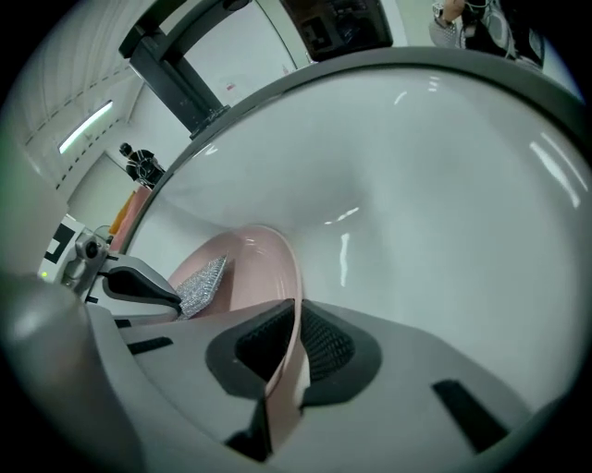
I'd like the distance from the camera to the point at (x=187, y=177).
roughly 163mm

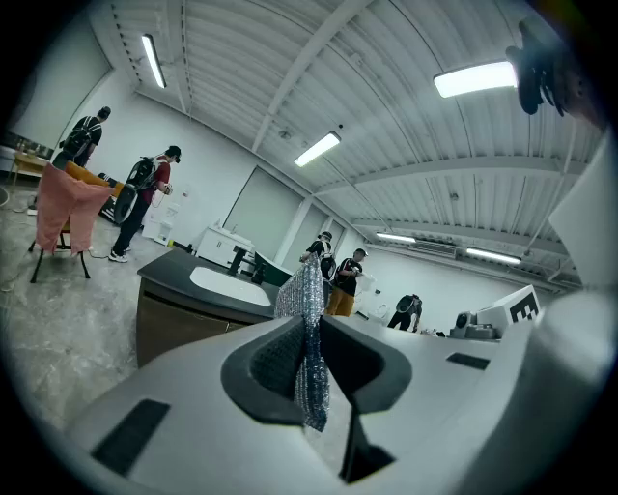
I'd like the distance from the camera to the scrubber at (x=307, y=291).
roughly 114mm

